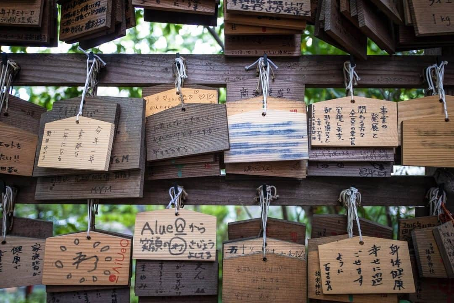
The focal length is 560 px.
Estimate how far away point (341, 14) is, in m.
0.953
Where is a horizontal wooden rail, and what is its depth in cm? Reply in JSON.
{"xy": [286, 191], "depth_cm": 98.8}
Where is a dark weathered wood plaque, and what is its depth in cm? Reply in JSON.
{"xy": [176, 278], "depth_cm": 92.6}
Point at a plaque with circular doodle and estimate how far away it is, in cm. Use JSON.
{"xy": [87, 259], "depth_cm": 92.9}
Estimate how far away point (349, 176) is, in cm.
95.9
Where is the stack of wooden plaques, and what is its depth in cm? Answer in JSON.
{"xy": [120, 152], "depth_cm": 92.8}
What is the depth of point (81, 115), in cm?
94.3
